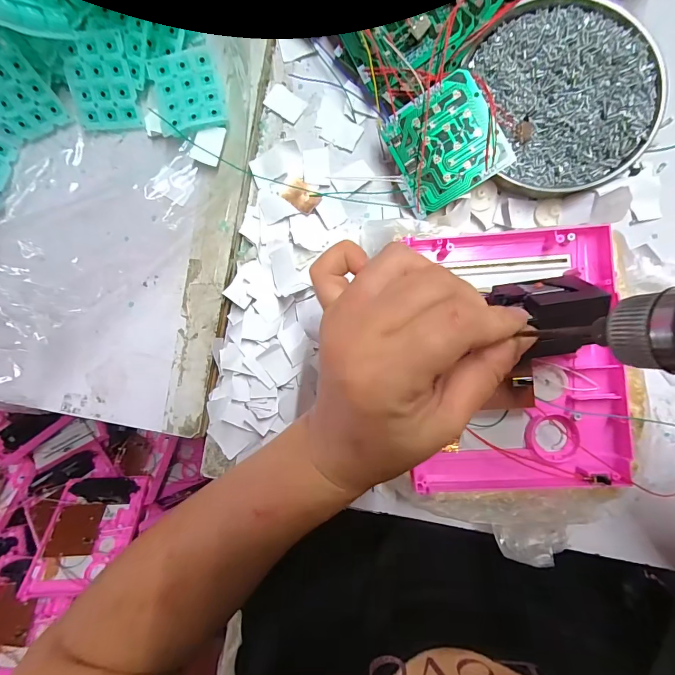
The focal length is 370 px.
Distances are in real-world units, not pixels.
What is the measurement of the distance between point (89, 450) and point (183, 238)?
60.4 centimetres

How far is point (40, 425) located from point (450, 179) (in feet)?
2.482

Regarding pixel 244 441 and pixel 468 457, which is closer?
pixel 468 457

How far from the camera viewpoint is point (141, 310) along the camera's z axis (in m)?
0.287

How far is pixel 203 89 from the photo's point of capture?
27.4cm

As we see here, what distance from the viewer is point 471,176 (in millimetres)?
259

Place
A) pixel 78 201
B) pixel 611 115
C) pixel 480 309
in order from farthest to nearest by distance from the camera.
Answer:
1. pixel 78 201
2. pixel 611 115
3. pixel 480 309

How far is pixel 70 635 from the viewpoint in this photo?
0.207 meters

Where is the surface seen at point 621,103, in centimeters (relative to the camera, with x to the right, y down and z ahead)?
(19.7, -16.3, 25.9)

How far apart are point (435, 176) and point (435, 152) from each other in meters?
0.016

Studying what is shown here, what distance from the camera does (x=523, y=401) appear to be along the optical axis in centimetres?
23.9

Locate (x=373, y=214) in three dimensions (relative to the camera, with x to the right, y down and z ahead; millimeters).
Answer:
(28, -94, 285)

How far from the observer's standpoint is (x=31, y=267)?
272 millimetres

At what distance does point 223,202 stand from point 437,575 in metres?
0.345

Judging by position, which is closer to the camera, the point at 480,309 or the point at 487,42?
the point at 480,309

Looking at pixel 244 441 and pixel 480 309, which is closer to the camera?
pixel 480 309

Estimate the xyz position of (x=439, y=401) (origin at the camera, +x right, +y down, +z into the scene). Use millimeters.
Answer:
(45, 28, 165)

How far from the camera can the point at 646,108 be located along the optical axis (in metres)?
0.254

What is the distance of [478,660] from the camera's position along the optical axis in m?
0.201

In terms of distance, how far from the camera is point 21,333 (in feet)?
0.749

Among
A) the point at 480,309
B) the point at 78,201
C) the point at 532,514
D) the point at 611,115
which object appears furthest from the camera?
the point at 78,201

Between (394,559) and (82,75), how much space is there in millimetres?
448

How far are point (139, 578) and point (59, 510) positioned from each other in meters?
0.507
